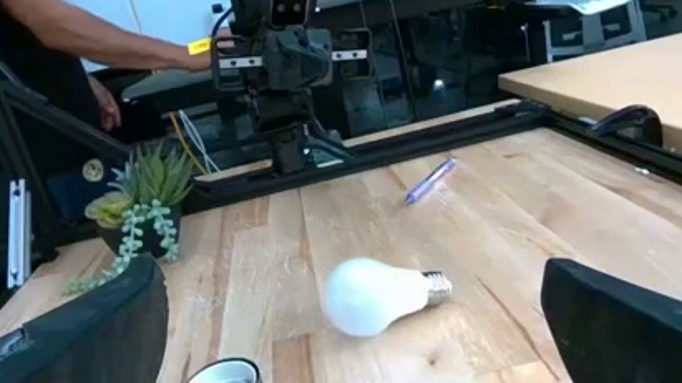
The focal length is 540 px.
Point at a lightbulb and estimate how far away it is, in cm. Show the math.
Pixel: (379, 292)
Edge pixels: (388, 266), (388, 327)
Size in the image = 327 - 266 = 61 px
True size ≈ 4.6 cm
Depth = focal length * true size / size in the image = 540 * 4.6 / 61 = 40.7 cm
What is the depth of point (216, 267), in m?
0.591
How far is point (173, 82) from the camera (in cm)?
112.7
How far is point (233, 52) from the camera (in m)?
0.580
